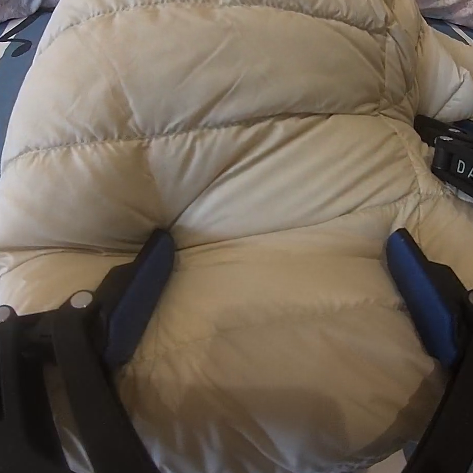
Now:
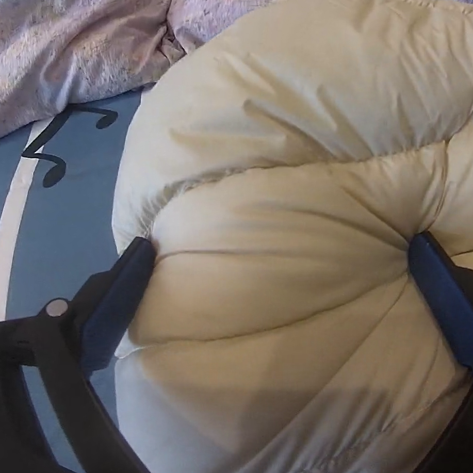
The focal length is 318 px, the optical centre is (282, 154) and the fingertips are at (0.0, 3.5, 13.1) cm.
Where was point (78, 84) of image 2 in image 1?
out of view
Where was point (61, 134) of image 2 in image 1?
[31, 26]
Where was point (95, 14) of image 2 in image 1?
out of view
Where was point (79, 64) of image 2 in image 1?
out of view
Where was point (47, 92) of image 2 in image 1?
out of view
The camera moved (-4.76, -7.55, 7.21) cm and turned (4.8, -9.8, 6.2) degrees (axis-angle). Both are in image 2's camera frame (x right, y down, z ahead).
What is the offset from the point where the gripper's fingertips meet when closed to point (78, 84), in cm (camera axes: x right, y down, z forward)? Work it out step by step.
Same point in image 1: out of view, so can't triangulate
Depth by eye ≈ 24.5 cm
Right of the camera ≈ -18.8 cm
Down from the camera ≈ -6.4 cm
Offset = (right, down, depth) - fingertips = (-18.8, -6.4, 24.5) - (0.0, 3.5, 13.1) = (-18.8, -9.9, 11.4) cm
Between the fingers? no
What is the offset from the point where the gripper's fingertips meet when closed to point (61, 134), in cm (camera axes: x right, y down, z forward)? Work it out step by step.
Same point in image 1: (31, 26)
Lens distortion: too large to triangulate
Depth by eye ≈ 24.4 cm
Right of the camera ≈ -20.6 cm
Down from the camera ≈ -1.8 cm
Offset = (right, down, depth) - fingertips = (-20.6, -1.8, 24.4) - (0.0, 3.5, 13.1) = (-20.6, -5.3, 11.3) cm
Between the fingers? no
